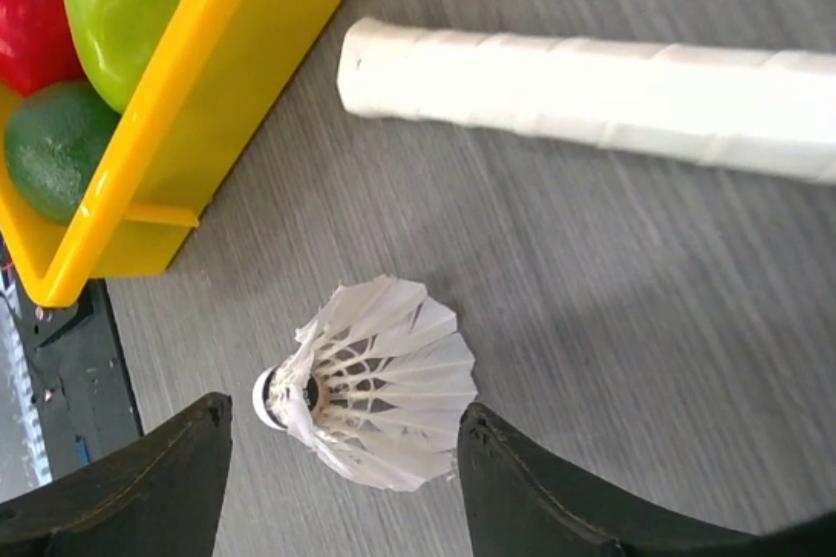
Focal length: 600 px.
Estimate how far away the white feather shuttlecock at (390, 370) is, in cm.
19.5
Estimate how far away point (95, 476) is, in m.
0.09
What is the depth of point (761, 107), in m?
0.13
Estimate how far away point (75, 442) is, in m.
0.36
